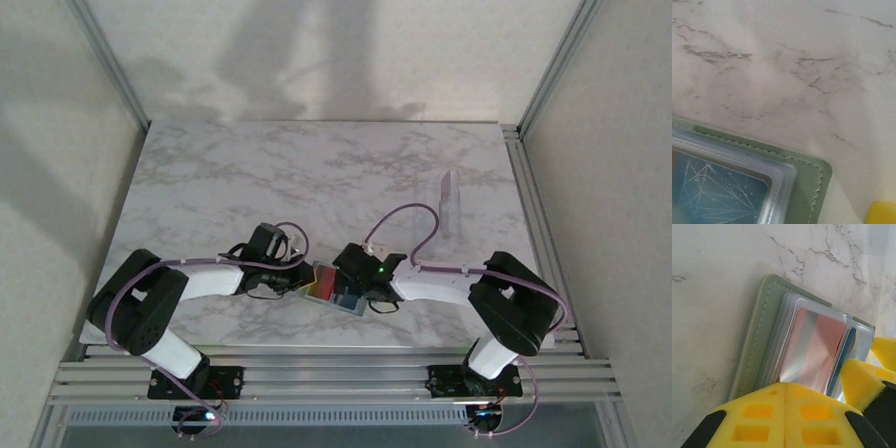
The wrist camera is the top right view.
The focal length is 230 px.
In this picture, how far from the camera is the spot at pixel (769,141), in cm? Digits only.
9.5
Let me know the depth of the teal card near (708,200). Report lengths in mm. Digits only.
85
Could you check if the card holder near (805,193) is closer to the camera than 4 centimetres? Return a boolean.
false
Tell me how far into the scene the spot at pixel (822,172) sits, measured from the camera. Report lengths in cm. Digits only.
9.5
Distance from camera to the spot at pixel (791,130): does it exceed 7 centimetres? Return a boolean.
true
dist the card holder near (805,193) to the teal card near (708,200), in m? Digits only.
0.039
